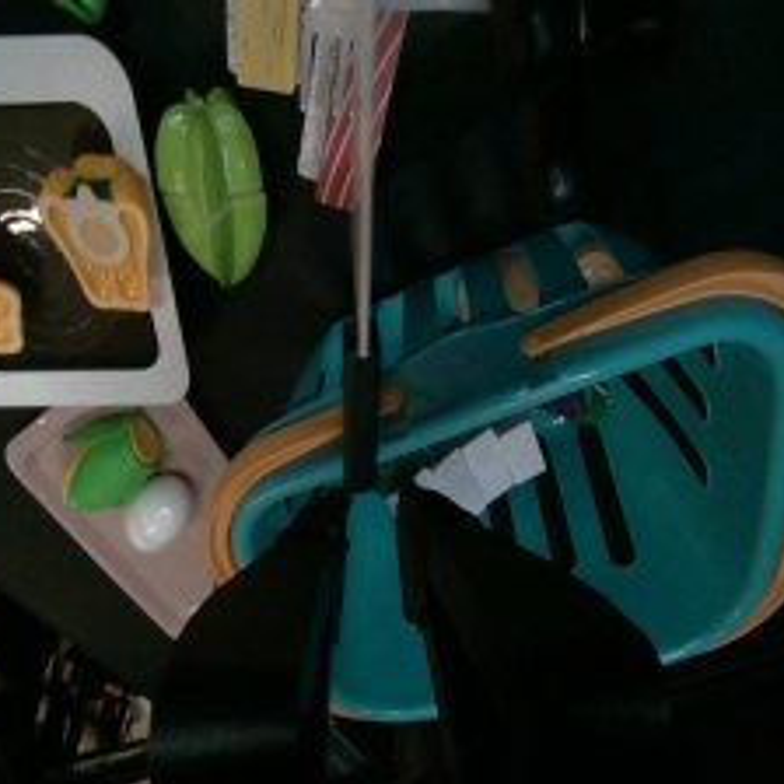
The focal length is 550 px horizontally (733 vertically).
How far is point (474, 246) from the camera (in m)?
0.319
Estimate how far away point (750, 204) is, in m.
0.301
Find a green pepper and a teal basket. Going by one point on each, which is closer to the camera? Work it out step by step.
Green pepper: at (208, 155), depth ≈ 25.5 cm
Teal basket: at (666, 488), depth ≈ 32.2 cm
Comparison: 25.5 < 32.2
Closer: green pepper
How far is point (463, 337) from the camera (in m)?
0.226
